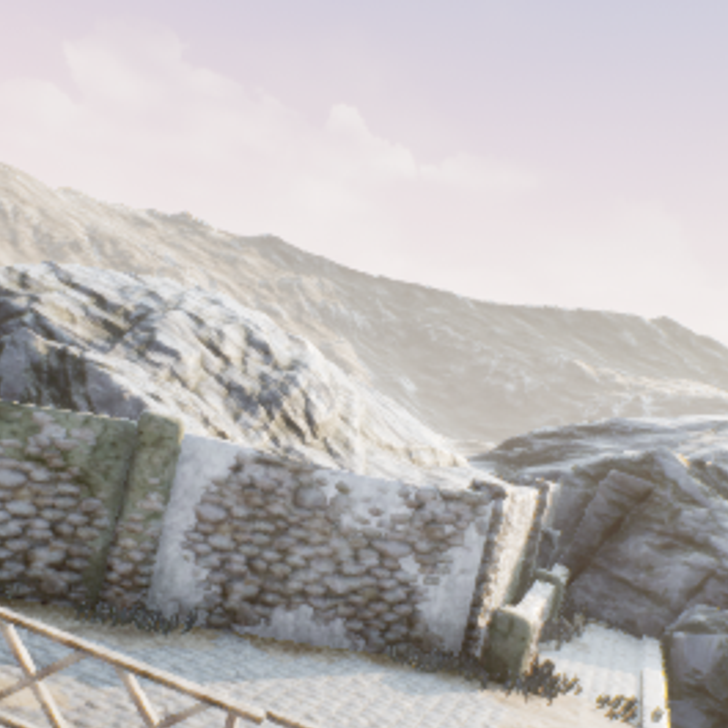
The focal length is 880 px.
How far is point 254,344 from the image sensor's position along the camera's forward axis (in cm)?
2454

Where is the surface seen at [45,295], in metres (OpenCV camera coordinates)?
(-7.96, -1.64, 21.46)

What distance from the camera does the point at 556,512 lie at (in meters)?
26.6

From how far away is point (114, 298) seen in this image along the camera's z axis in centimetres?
2386

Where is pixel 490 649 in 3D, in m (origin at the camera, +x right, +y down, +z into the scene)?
(2.12, 4.91, 14.96)

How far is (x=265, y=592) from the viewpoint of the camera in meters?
14.2

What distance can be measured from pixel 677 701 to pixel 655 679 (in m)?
3.09

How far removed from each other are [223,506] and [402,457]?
13.5m

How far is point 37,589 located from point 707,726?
1462 cm

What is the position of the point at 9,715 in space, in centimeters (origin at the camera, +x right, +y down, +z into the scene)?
(-358, 356, 851)

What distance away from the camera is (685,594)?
21512 millimetres

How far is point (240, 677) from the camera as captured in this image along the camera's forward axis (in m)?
12.0

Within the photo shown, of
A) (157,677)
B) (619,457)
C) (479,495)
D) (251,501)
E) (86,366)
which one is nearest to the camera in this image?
(157,677)

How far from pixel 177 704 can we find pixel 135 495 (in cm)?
384

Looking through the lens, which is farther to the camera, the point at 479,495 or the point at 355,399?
the point at 355,399

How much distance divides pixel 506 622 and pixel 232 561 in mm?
4766

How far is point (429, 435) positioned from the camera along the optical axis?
31036mm

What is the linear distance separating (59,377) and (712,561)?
15806mm

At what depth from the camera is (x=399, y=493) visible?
48.8ft

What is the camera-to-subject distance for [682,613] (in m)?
21.3

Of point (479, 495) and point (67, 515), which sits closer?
point (67, 515)

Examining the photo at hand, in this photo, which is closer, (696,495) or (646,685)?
(646,685)

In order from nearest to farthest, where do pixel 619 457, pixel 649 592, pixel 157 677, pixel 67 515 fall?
1. pixel 157 677
2. pixel 67 515
3. pixel 649 592
4. pixel 619 457
